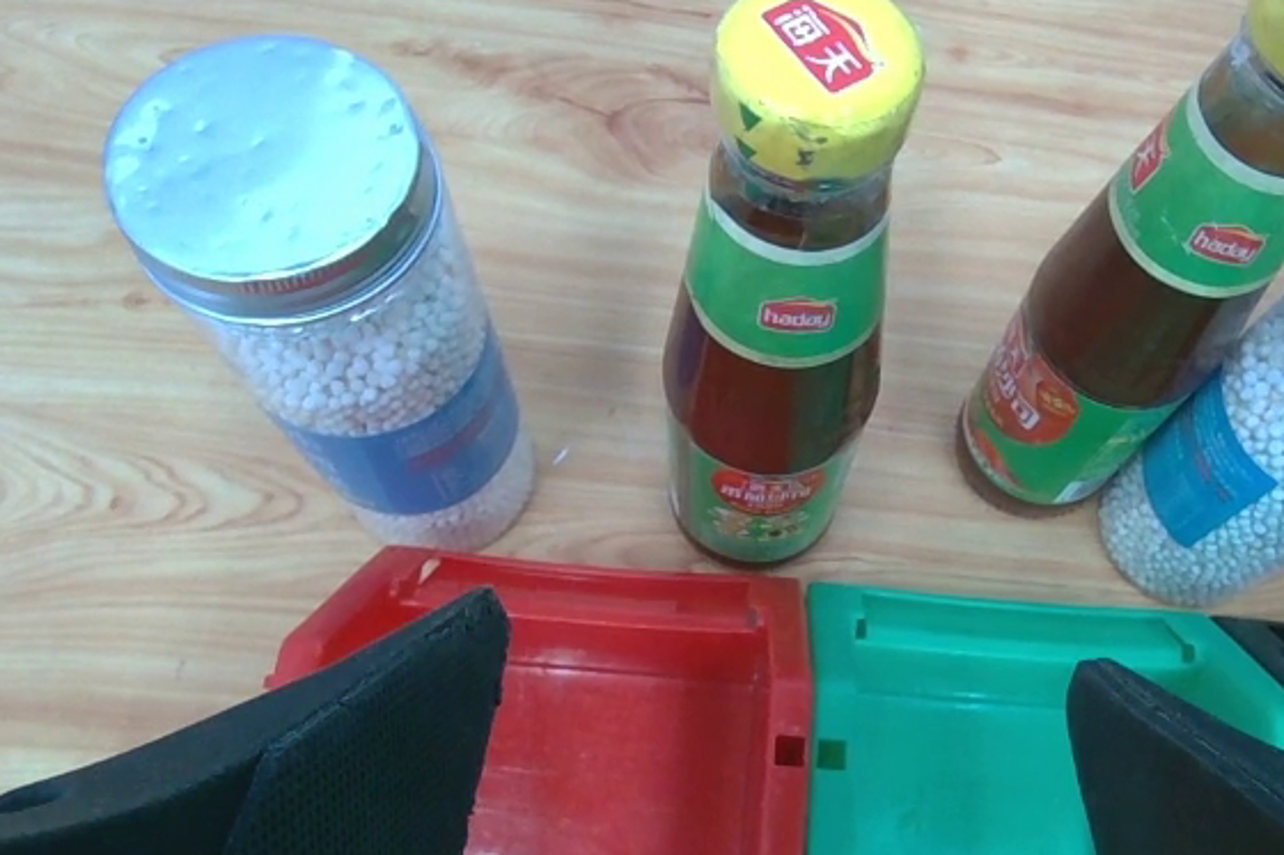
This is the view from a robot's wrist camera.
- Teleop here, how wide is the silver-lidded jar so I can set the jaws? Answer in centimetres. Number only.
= 5.9
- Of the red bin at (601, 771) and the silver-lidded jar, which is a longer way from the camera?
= red bin
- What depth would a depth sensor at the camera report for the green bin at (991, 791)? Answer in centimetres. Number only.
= 30.2
